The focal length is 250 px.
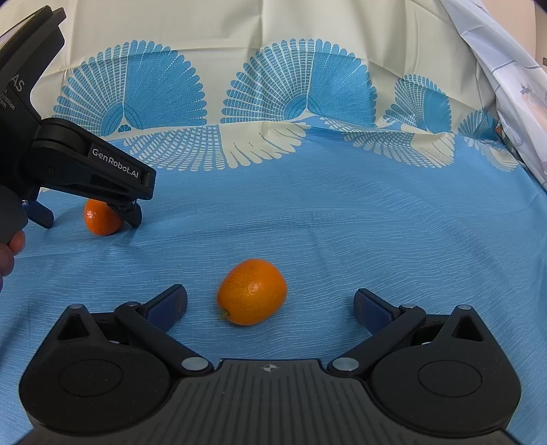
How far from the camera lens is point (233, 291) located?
0.410ft

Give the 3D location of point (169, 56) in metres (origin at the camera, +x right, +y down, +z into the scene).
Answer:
(-0.151, -0.258, 0.295)

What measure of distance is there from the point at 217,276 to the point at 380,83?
41.7 centimetres

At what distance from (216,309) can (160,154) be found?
0.756ft

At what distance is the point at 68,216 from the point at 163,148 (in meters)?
0.153

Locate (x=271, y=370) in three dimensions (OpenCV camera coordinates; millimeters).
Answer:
(0, 34, 55)

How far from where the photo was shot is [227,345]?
119 mm

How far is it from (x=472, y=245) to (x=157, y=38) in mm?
472

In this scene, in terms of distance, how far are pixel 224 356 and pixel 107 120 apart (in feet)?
1.241

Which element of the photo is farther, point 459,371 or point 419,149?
point 419,149

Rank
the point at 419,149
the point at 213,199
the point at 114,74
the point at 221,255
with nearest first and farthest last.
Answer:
the point at 221,255
the point at 213,199
the point at 114,74
the point at 419,149

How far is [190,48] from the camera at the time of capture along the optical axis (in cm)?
29.8

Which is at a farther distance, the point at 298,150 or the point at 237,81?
the point at 237,81

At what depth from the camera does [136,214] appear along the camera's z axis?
0.574ft

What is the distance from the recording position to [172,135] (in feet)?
1.064

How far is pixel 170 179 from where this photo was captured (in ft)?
0.801

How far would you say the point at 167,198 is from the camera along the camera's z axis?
0.217 meters

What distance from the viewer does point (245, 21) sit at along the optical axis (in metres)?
0.297

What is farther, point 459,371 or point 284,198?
point 284,198

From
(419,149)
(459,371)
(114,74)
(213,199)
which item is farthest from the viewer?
(419,149)

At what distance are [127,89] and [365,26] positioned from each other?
407mm

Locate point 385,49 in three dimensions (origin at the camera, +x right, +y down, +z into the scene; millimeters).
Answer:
(206, -328, 345)

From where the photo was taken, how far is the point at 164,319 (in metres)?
0.101
